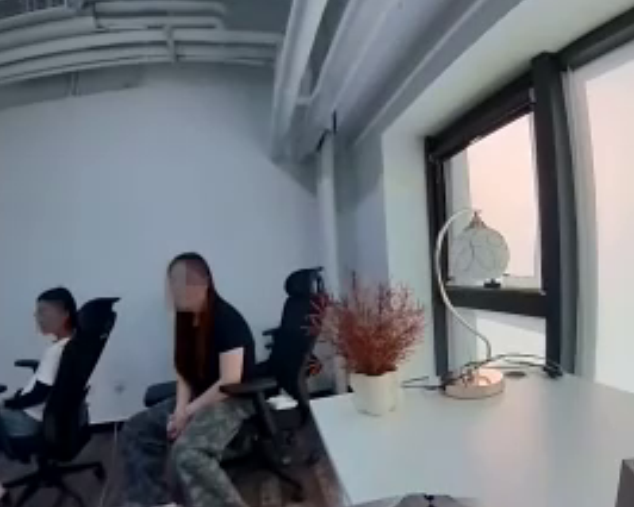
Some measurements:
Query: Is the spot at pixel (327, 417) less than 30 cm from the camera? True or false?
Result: false
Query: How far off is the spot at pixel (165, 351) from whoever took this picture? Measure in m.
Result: It's 2.703 m away.
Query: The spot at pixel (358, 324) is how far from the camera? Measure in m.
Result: It's roughly 0.639 m from the lens.
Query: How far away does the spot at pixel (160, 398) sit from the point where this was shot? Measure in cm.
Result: Approximately 214.7 cm.
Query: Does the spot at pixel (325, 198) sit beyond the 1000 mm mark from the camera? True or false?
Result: true
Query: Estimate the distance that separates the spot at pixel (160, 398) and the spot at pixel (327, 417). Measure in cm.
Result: Close to 187.3 cm.
